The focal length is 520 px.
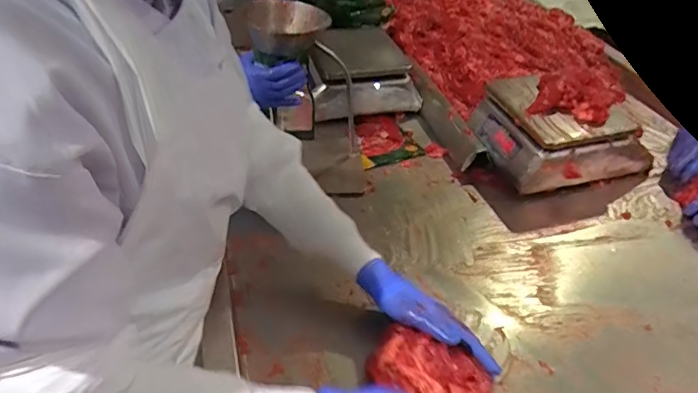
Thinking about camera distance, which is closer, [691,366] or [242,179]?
[242,179]

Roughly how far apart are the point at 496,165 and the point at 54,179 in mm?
783

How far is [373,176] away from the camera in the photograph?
94.7cm

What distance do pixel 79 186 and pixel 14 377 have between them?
0.508 feet

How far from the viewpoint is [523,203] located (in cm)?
88.5

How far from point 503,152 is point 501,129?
0.145 ft

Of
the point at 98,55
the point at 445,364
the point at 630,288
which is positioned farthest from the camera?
the point at 630,288

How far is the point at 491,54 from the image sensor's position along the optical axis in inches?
48.02

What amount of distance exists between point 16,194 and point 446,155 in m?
0.799

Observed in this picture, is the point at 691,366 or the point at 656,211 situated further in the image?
the point at 656,211

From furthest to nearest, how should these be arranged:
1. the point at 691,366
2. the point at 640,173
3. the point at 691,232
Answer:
the point at 640,173 → the point at 691,232 → the point at 691,366

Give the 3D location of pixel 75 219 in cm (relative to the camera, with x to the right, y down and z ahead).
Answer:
(-16.4, 1.4, 31.0)

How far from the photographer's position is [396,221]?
32.85 inches

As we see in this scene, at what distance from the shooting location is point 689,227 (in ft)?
2.769

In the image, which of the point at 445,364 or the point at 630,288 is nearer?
the point at 445,364

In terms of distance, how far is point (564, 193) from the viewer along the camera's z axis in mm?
921

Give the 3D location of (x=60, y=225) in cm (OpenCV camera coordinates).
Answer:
(-17.2, 1.7, 30.9)

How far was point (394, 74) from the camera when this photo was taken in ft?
3.393

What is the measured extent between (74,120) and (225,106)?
0.813 ft

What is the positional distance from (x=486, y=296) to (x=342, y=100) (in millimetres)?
501

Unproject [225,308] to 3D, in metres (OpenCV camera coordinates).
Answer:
(-0.151, 0.136, 0.631)

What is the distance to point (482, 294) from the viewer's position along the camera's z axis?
0.726 metres

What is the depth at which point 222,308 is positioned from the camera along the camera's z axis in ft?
2.062
